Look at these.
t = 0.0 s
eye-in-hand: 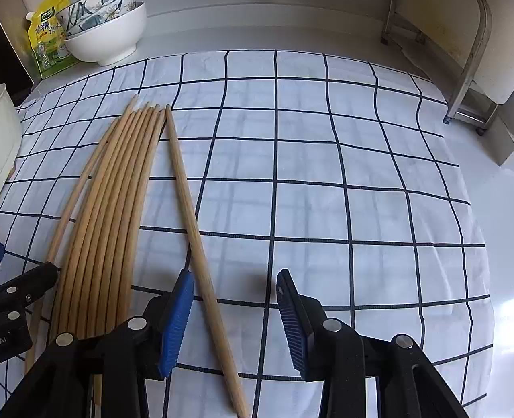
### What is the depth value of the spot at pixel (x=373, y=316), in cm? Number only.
11.7

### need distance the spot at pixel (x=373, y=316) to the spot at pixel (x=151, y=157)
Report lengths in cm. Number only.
18.2

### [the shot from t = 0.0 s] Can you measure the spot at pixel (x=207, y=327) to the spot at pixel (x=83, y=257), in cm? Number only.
9.4

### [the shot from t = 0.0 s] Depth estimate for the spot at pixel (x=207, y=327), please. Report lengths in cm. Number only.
11.7

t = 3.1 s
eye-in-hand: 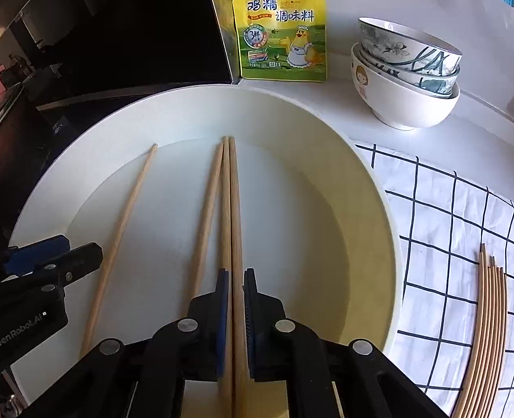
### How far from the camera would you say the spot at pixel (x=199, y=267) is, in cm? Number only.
16.5

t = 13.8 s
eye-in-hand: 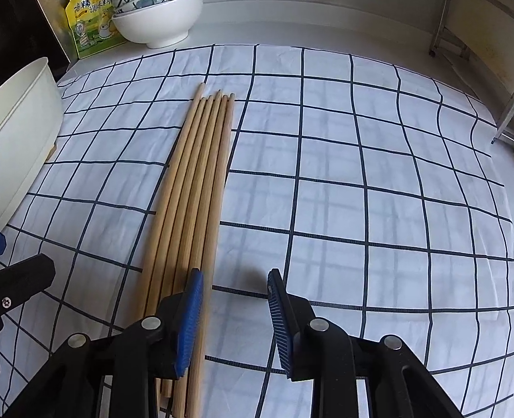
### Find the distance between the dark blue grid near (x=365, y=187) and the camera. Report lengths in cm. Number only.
15.6

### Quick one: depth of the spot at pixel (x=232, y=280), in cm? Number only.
13.1

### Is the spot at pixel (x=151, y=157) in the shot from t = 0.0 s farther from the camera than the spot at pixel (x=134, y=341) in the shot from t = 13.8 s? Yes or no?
Yes.

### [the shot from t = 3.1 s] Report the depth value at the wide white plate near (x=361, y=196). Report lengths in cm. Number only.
13.7

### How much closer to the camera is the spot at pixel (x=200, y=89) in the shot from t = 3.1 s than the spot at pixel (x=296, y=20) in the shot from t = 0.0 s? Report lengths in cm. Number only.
11.9

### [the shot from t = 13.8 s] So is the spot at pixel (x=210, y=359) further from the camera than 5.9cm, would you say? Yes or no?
Yes.

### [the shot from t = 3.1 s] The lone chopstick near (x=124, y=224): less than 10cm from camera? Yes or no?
No.

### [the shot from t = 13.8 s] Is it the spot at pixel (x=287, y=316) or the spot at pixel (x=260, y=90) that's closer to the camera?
spot at pixel (x=287, y=316)

